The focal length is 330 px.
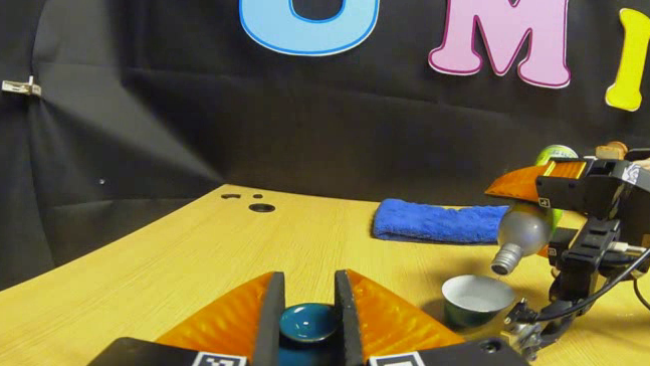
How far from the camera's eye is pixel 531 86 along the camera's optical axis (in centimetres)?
59.0

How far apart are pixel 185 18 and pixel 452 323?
74.4 cm

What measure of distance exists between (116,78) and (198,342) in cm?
69.2

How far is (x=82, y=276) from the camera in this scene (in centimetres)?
28.3

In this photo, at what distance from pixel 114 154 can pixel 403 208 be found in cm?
63.8

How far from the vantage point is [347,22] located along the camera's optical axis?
0.55m

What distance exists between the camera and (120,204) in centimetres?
62.1

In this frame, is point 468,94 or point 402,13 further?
point 468,94

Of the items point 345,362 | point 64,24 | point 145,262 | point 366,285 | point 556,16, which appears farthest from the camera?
point 556,16

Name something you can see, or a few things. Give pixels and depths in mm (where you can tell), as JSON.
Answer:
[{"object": "uncovered teacup", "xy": [477, 300]}, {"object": "wooden table", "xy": [191, 261], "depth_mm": 388}, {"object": "clear water bottle", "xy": [522, 231]}, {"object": "folded blue towel", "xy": [436, 221], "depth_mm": 580}, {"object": "teal teacup lid", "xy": [309, 324], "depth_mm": 119}]

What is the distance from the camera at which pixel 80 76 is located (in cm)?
48.2

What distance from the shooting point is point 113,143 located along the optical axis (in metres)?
0.58

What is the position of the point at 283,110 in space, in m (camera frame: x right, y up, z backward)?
(-0.086, 0.172, -0.646)

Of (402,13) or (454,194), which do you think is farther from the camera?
(454,194)

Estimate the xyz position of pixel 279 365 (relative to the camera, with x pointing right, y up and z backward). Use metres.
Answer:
(-0.016, -0.080, -0.103)

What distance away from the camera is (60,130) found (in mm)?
475

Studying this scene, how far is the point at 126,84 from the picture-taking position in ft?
1.89

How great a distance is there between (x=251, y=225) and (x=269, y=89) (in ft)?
1.03
